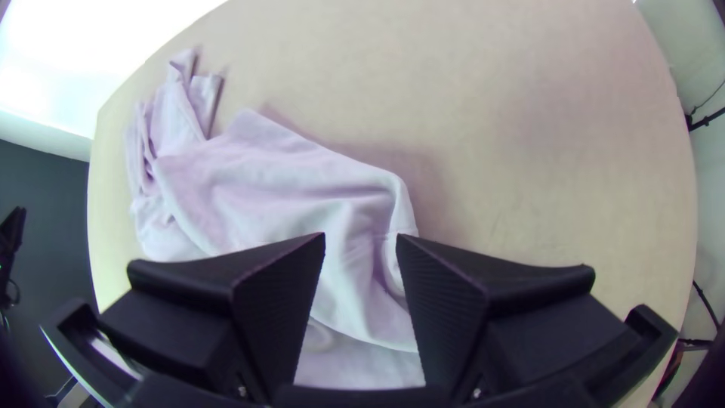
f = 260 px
which is nearer, point column 150, row 214 or point column 189, row 97
Going with point column 150, row 214.
how far away is point column 501, row 227 from the camera in this shot
Use cm.
15.9 cm from the camera.
Is point column 183, row 130 farther from the camera than point column 195, row 35?
No
point column 208, row 37 further than 20 cm from cam
Yes
What depth does the camera see point column 395, row 335 at in cm?
Looks like 14.2 cm.
